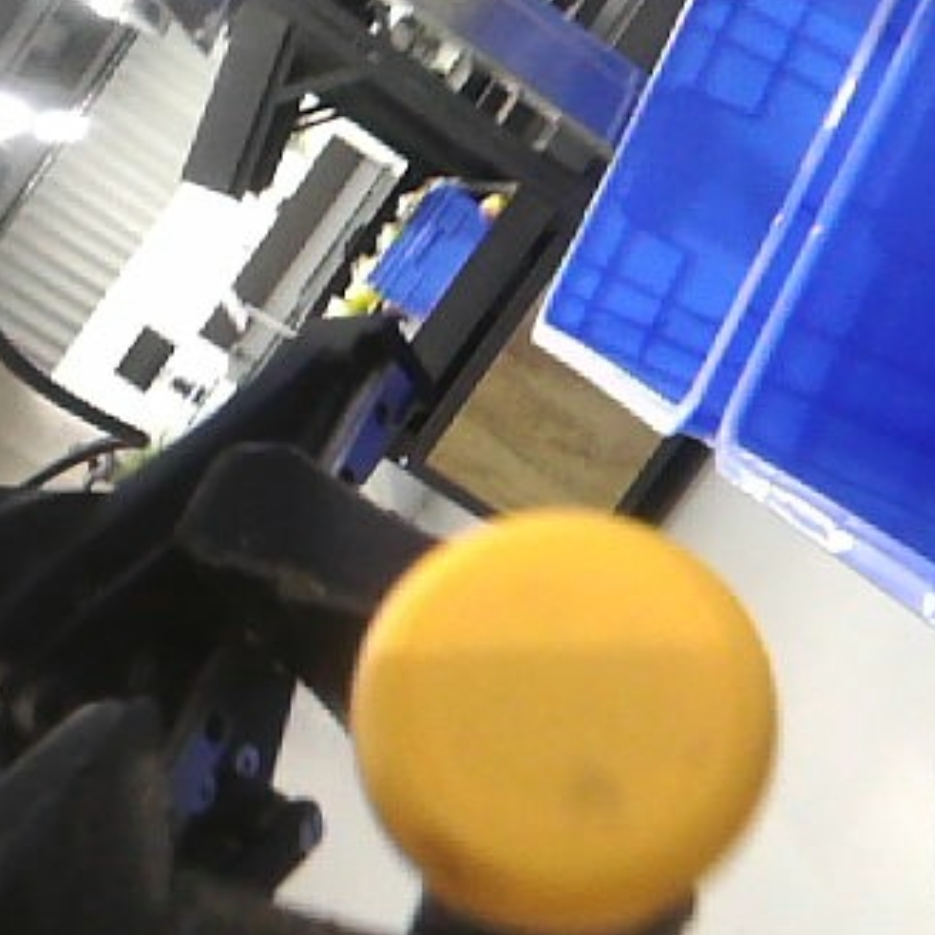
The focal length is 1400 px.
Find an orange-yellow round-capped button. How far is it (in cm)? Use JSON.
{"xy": [560, 714], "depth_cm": 12.1}
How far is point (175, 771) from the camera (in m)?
0.192
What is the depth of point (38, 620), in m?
0.188
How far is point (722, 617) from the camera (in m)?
0.126
